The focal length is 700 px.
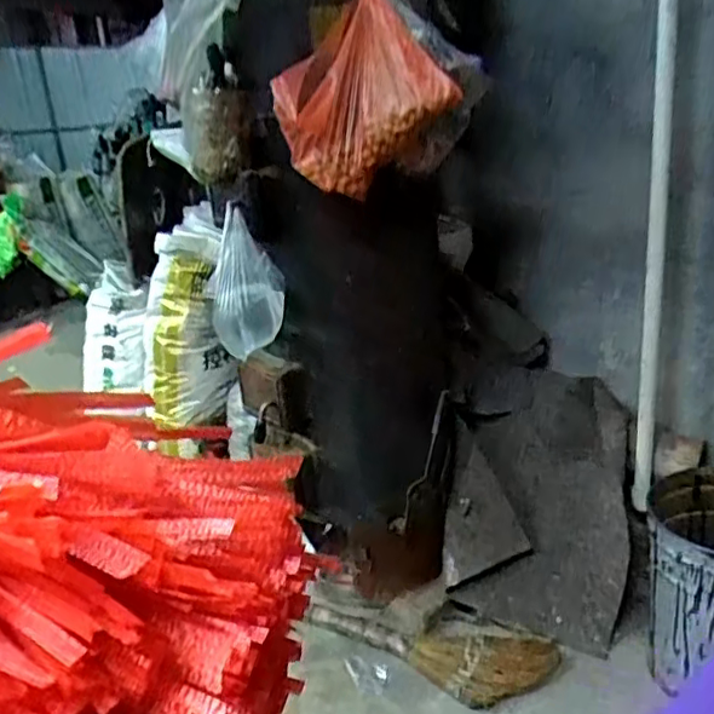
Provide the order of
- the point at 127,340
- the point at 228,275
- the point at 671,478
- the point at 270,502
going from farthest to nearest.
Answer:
the point at 127,340 > the point at 671,478 > the point at 228,275 > the point at 270,502

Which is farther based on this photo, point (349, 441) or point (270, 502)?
point (349, 441)

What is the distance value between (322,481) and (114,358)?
2.325ft

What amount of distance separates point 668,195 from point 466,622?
2.977 feet

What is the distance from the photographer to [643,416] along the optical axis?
139.8 centimetres

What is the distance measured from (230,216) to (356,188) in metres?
0.228

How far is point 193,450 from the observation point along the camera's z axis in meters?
1.781

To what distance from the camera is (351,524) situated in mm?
1427

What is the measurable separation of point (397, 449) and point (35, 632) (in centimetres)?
119.5

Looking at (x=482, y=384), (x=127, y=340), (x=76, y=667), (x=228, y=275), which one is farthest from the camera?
(x=127, y=340)

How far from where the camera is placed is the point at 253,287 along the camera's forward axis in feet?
3.953

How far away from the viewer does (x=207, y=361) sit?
165.7 cm

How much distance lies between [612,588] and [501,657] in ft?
0.887

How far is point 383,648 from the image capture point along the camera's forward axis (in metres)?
1.404

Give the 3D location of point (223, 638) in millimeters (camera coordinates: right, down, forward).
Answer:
(-57, 120, 297)

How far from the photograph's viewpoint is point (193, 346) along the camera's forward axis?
5.383ft

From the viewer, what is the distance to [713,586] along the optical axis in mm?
1118

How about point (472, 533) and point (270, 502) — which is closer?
point (270, 502)

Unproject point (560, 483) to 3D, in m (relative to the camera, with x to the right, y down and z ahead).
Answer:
(0.422, 0.262, 1.441)

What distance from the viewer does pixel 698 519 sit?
130.0 centimetres

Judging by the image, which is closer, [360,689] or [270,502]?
[270,502]

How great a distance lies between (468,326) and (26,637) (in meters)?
1.279

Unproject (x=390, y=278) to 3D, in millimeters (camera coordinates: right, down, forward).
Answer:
(64, -151, 1350)
